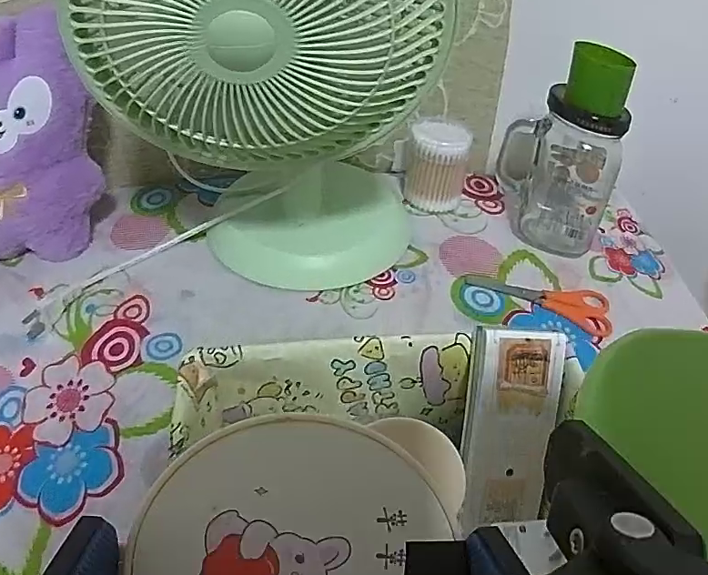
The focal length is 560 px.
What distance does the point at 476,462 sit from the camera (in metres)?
0.258

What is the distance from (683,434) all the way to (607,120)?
35.3 centimetres

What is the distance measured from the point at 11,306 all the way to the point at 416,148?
0.371m

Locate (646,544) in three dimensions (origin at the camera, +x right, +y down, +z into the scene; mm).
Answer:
(41, 33, 63)

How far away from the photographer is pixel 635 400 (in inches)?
4.58

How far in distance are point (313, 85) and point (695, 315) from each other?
0.395m

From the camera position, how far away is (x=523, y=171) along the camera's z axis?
481 millimetres

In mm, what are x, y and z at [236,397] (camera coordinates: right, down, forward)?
(-58, 54, 269)

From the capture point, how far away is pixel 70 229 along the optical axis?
434 mm

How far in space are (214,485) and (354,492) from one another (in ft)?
0.098

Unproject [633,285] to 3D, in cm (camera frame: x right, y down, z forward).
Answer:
(25.7, -1.1, 46.9)

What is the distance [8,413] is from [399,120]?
322mm

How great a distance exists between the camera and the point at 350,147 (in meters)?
0.341

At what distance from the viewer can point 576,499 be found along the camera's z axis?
8.5 centimetres

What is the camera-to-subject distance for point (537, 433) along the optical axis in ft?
0.848

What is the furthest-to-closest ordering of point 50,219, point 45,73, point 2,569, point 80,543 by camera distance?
point 50,219 → point 45,73 → point 2,569 → point 80,543

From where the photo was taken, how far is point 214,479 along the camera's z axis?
0.365ft

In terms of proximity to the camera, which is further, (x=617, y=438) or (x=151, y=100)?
(x=151, y=100)

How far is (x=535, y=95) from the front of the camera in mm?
536

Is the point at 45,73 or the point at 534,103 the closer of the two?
the point at 45,73

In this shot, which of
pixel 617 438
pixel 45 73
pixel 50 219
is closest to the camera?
pixel 617 438

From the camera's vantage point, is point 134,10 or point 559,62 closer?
point 134,10

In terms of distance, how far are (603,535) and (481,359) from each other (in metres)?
0.188
